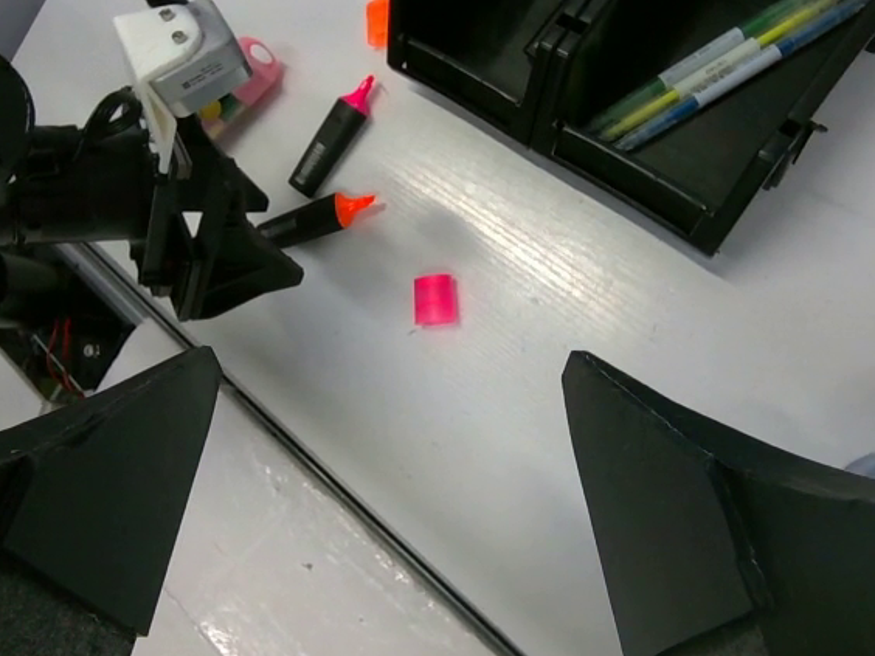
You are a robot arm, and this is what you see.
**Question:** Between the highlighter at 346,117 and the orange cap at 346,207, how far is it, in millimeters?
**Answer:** About 66 mm.

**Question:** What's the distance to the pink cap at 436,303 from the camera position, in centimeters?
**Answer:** Looks like 38.9 cm.

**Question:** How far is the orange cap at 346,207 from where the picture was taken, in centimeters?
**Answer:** It's roughly 42.6 cm from the lens.

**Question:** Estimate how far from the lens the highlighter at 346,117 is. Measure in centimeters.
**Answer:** Close to 43.5 cm.

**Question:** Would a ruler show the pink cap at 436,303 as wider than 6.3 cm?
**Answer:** no

